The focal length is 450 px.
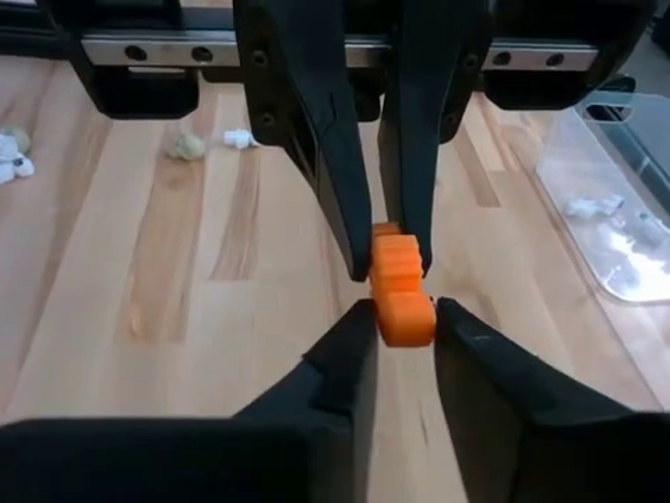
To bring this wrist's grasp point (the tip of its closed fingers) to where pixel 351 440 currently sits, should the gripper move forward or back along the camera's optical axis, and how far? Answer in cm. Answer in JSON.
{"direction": "back", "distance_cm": 5.0}

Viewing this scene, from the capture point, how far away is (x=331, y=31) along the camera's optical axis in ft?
0.40

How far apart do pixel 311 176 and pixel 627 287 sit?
33.6 centimetres

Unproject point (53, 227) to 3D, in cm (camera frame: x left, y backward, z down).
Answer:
(20.3, -34.3, -1.8)

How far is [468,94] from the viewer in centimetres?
14.6

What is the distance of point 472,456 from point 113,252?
0.31m

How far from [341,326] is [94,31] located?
12.2 centimetres

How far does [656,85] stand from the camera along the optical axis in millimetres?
2641

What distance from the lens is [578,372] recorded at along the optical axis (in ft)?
1.01

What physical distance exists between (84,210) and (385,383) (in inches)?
10.16

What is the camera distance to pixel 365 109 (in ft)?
0.56

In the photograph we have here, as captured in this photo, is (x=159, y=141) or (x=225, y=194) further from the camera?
(x=159, y=141)

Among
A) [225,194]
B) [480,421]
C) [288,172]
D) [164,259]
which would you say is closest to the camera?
[480,421]

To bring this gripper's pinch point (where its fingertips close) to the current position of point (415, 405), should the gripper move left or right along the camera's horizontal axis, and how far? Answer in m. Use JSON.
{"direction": "right", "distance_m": 0.031}

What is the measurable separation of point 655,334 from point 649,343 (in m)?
0.01

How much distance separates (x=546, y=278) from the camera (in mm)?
360

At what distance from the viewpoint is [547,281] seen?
358 millimetres

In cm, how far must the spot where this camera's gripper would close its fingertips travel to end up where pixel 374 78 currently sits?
9.6

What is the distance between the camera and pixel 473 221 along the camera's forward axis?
394mm

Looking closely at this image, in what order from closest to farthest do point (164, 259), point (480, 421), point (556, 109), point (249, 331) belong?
1. point (480, 421)
2. point (556, 109)
3. point (249, 331)
4. point (164, 259)

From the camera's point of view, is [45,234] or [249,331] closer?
[249,331]

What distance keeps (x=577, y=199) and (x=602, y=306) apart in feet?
0.39

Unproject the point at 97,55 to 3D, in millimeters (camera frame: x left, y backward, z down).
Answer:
(73, -144, -60)

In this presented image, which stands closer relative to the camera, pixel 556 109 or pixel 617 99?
pixel 556 109

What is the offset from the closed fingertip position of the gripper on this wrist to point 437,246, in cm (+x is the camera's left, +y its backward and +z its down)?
(-6.6, -26.1, -2.2)

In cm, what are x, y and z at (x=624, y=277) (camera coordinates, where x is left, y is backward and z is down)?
(-24.7, -36.6, 2.2)

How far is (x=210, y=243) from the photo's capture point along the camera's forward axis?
0.35 metres
